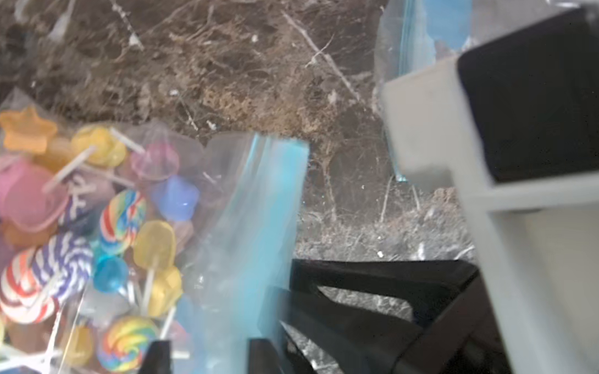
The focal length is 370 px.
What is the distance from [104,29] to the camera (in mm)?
156

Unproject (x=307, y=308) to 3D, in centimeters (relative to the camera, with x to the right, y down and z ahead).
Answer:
(0.1, 4.1, 14.5)

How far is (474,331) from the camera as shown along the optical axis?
0.128 metres

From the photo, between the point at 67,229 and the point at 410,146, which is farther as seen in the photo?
the point at 67,229

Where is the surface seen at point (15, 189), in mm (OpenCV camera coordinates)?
(-107, 2, 120)

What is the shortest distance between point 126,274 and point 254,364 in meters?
0.090

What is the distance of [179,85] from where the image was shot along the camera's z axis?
0.601ft

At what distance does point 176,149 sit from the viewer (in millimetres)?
182

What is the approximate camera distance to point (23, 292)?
4.87 inches

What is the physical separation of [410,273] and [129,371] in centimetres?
12.2

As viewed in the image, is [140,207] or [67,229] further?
[140,207]

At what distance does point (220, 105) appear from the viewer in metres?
0.200

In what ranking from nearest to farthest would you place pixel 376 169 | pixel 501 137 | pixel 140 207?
pixel 501 137 → pixel 140 207 → pixel 376 169

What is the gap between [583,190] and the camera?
8.8 centimetres

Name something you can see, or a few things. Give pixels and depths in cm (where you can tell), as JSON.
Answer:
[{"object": "candies", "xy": [50, 273], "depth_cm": 12.9}, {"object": "ziploc bag", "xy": [216, 223]}]

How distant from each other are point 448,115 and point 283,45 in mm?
149

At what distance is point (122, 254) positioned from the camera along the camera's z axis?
5.94 inches

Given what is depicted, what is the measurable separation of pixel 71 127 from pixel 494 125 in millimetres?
156
